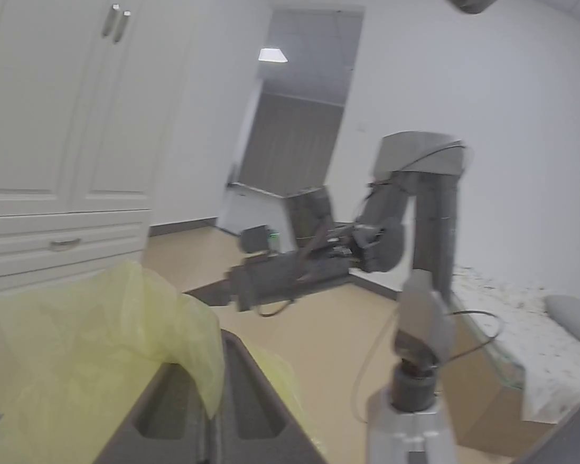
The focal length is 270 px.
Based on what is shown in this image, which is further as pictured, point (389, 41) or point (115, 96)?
point (389, 41)

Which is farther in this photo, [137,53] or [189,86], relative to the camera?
[189,86]

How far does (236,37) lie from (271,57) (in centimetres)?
310.7

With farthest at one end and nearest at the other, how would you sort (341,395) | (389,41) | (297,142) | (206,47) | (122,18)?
(297,142) > (389,41) > (206,47) > (341,395) > (122,18)

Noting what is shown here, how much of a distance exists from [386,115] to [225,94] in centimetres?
137.2

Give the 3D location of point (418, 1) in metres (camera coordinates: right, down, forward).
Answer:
(1.288, -1.916, 1.910)

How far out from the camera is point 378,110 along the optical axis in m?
2.187

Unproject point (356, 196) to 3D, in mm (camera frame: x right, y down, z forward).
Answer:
(563, -288, 2332)

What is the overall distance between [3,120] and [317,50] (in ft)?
15.236

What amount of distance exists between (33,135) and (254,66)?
2386 mm

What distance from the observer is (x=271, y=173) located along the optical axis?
5.274m

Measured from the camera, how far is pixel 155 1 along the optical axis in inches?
24.34

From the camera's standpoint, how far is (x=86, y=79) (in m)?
0.534

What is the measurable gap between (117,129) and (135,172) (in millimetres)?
189

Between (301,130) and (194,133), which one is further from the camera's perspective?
(301,130)

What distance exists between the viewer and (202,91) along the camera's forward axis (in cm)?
180.1

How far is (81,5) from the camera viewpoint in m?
0.411

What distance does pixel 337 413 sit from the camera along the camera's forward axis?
0.959 meters

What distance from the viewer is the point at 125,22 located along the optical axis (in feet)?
1.840

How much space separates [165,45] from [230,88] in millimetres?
1507

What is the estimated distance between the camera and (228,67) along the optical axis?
198.9cm

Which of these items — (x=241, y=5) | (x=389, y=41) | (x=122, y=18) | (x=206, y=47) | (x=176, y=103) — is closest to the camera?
(x=122, y=18)

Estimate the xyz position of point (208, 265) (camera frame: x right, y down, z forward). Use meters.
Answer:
(-0.541, 0.236, 1.821)
